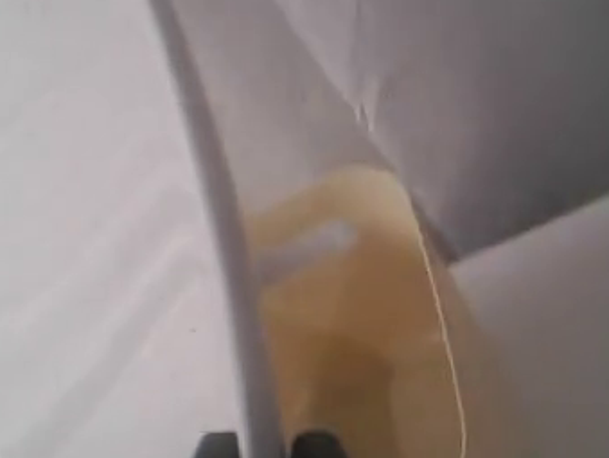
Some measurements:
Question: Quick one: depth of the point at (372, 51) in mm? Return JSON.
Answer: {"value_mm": 629}

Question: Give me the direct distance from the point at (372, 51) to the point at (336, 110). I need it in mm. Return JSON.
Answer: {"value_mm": 52}

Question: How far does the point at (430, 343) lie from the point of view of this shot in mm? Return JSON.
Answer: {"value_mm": 544}

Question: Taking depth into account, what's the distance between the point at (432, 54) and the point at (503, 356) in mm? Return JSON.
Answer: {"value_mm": 215}

